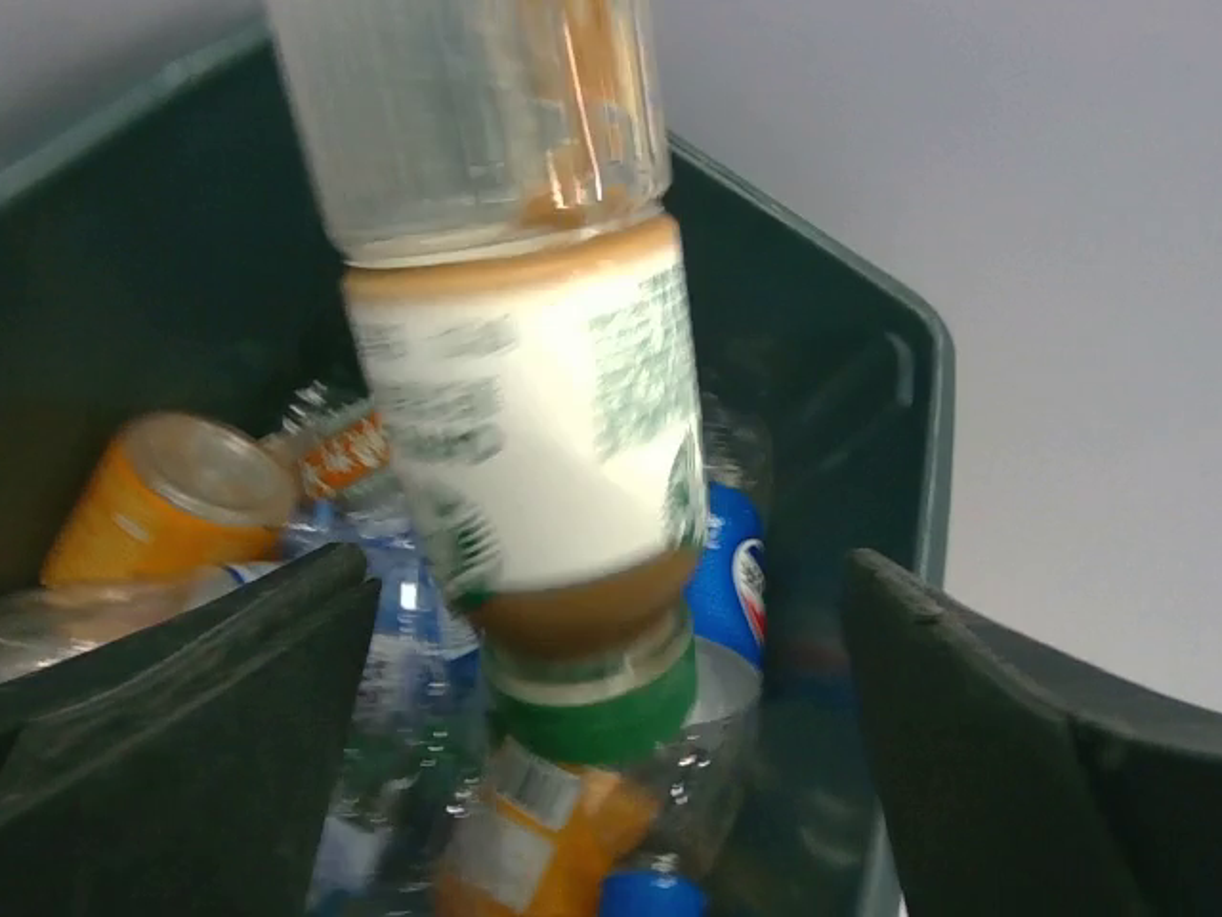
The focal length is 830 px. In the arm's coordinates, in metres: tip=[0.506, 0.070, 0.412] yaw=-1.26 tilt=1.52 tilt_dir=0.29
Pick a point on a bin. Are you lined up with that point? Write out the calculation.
Bin: pixel (113, 291)
Where the gripper would land if it went straight down: (435, 758)
Gap right in the image ≈ -0.121 m
Gap up in the image ≈ 0.109 m
Image right, in the arm's axes = (cos(yaw), sin(yaw)) = (cos(-1.26), sin(-1.26)) = (0.306, -0.952)
Image up, in the arm's axes = (-sin(yaw), cos(yaw)) = (0.952, 0.306)
Move = gap right × image right + gap up × image up = -0.121 × (0.306, -0.952) + 0.109 × (0.952, 0.306) = (0.067, 0.149) m
Goal = tip + move = (0.506, 0.070) + (0.067, 0.149) = (0.573, 0.219) m
Distance to move = √(0.067² + 0.149²) = 0.163 m
Lined up (within 0.02 m)? 0.163 ≥ 0.02, so no
